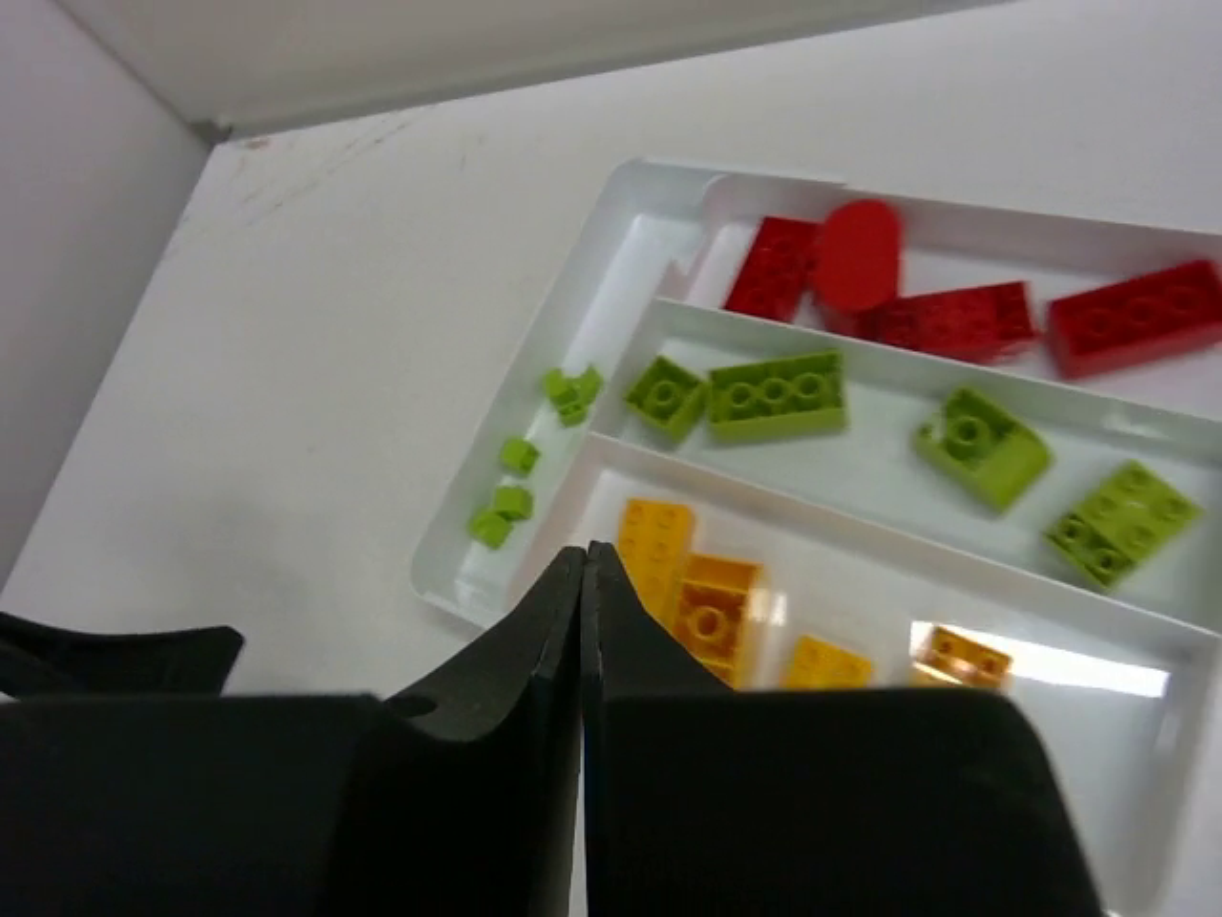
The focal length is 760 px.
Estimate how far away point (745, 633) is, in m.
0.29
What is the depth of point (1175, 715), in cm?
27.1
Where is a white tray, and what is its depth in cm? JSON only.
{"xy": [881, 553], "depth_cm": 32.4}
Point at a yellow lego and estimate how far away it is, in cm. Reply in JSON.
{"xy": [821, 667], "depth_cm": 30.0}
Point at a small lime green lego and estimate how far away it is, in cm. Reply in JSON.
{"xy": [969, 440], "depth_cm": 31.9}
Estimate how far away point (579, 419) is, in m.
0.41
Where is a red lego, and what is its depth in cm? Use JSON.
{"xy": [1165, 314], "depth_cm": 30.4}
